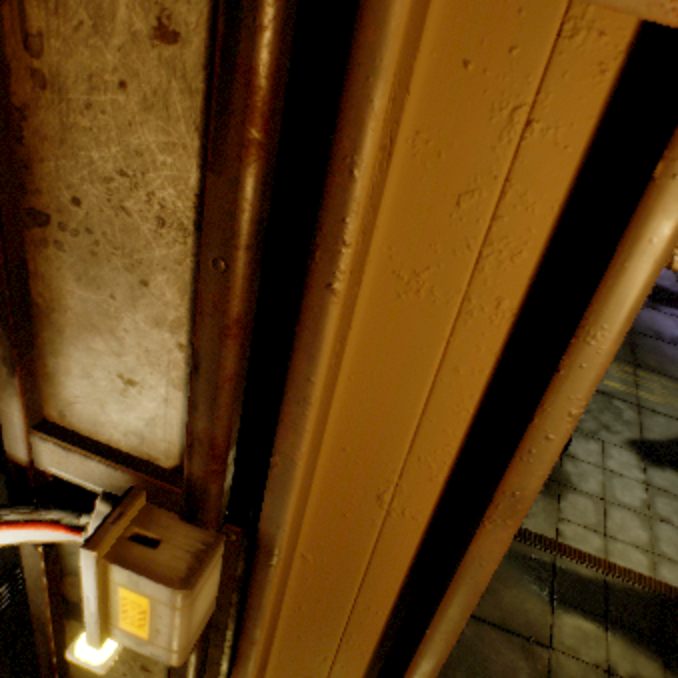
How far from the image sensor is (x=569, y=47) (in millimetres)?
910

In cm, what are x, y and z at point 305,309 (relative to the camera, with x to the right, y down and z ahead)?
(-6, -5, 110)

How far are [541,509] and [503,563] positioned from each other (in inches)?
53.6

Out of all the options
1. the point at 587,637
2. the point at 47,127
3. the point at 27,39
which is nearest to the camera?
the point at 27,39

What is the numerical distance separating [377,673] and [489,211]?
1478mm

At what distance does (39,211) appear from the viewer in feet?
4.20

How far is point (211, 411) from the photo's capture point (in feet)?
4.37

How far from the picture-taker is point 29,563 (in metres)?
1.92

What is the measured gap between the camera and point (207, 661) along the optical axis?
2040 millimetres

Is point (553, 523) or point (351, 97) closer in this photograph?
point (351, 97)

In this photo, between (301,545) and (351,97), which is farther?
(301,545)

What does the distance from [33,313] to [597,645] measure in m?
8.92

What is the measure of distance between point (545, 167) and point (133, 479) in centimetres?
116

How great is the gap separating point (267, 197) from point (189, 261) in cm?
23

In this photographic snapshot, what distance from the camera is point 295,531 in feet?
5.11

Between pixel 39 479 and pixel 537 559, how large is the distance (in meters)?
8.82

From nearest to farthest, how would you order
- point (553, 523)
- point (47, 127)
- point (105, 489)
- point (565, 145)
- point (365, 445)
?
point (565, 145) < point (47, 127) < point (365, 445) < point (105, 489) < point (553, 523)

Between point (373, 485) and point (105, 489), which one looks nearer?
point (373, 485)

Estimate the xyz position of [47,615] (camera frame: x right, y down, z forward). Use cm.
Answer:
(-91, 86, 206)

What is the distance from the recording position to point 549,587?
8.87 m

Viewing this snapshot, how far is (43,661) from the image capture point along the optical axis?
2254 millimetres

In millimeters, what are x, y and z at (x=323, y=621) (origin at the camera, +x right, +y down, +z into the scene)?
(-44, 812, 1866)

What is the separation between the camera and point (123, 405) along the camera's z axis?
151 cm
